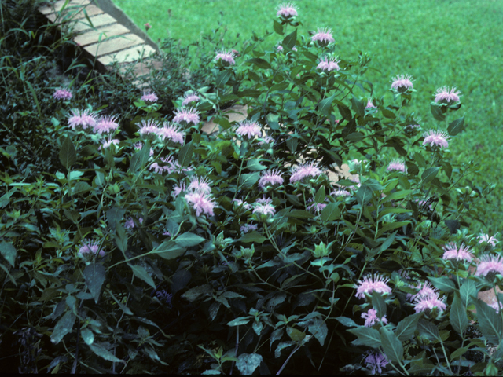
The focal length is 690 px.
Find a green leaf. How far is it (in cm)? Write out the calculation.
Location: (489, 322)
Edge pixels: (479, 300), (498, 343)
Apparent size = sqrt((498 - 479)**2 + (343 - 300)**2) = 47 px
Physical size ~ 7.8 cm
Distance = focal length * physical size / apparent size = 690 * 7.8 / 47 = 114.5 cm
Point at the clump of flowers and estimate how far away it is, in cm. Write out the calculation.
Location: (372, 286)
Edge pixels: (356, 289), (389, 280)
Apparent size = sqrt((389 - 356)**2 + (289 - 280)**2) = 34 px
Physical size ~ 6.4 cm
Distance = focal length * physical size / apparent size = 690 * 6.4 / 34 = 129.9 cm
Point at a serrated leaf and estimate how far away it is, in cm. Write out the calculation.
Location: (94, 279)
Edge pixels: (93, 263), (97, 303)
Apparent size = sqrt((97 - 93)**2 + (303 - 263)**2) = 40 px
Physical size ~ 7.0 cm
Distance = focal length * physical size / apparent size = 690 * 7.0 / 40 = 120.8 cm
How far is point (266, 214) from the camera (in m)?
1.340
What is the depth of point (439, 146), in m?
1.612
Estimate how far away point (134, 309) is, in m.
1.355
